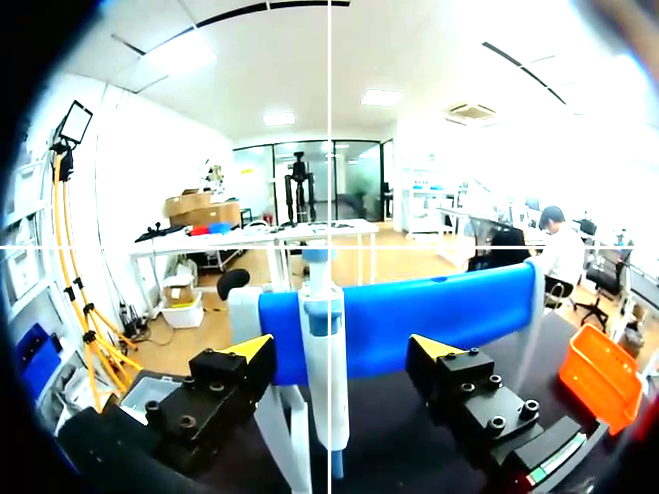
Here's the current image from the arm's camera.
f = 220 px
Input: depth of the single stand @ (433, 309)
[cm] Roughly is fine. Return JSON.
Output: {"result_cm": 15}
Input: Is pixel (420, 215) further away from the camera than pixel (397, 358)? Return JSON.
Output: {"result": true}
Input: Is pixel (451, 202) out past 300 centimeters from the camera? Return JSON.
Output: {"result": true}
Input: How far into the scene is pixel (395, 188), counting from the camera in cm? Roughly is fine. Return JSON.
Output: {"result_cm": 464}
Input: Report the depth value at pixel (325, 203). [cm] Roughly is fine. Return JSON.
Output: {"result_cm": 565}
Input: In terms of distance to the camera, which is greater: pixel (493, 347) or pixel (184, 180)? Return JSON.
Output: {"result": "pixel (184, 180)"}
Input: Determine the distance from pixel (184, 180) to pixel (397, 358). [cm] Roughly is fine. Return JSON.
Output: {"result_cm": 391}
